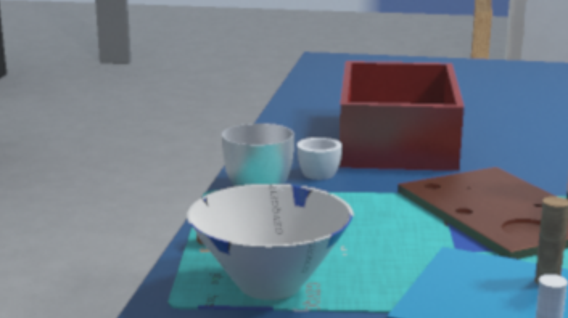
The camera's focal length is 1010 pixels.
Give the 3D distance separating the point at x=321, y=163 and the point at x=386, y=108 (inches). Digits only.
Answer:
3.7
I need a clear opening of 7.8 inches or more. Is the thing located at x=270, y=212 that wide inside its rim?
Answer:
No
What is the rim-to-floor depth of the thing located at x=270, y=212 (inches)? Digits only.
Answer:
2.4
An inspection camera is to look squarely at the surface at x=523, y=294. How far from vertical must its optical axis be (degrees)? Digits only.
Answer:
0
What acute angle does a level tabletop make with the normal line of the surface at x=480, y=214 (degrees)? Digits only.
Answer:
89
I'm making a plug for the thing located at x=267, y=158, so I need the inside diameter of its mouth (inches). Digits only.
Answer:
2.8
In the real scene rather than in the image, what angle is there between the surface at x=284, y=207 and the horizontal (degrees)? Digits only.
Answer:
59
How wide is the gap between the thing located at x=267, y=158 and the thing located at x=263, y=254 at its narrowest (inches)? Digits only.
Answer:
5.4
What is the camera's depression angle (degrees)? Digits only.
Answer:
19
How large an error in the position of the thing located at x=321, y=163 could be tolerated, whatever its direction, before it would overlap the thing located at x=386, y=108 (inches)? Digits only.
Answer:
0.3
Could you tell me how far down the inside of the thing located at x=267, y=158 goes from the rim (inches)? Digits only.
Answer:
1.8
